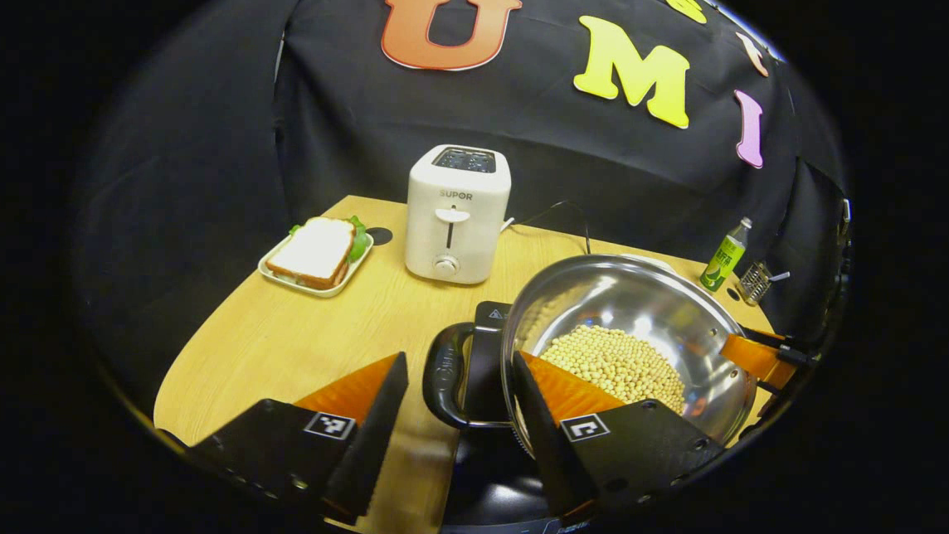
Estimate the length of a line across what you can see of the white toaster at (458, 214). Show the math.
Actual size ≈ 12.5 cm
Opposite edges: (407, 207), (503, 220)
Apparent size = √((503 − 407)² + (220 − 207)²) = 97 px
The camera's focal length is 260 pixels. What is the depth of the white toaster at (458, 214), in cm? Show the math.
Depth = focal length × actual size / apparent size = 260 × 12.5 / 97 = 33.5 cm
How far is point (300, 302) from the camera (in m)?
0.332
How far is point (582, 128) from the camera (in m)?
0.517
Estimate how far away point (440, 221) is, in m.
0.333
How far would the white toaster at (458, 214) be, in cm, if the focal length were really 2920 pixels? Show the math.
Depth = focal length × actual size / apparent size = 2920 × 12.5 / 97 = 376.3 cm
